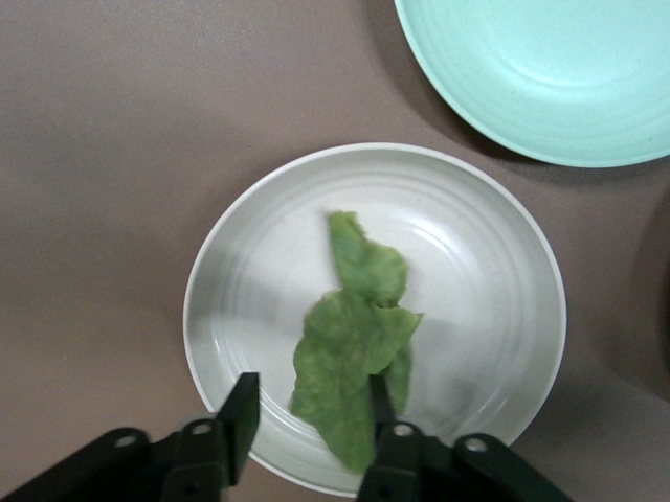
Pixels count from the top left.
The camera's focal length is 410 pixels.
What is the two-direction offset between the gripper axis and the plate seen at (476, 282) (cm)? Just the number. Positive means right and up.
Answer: 8.5, 4.3
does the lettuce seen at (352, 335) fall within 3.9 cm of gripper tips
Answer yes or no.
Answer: no
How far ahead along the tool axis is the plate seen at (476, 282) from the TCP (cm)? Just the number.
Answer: 5.8
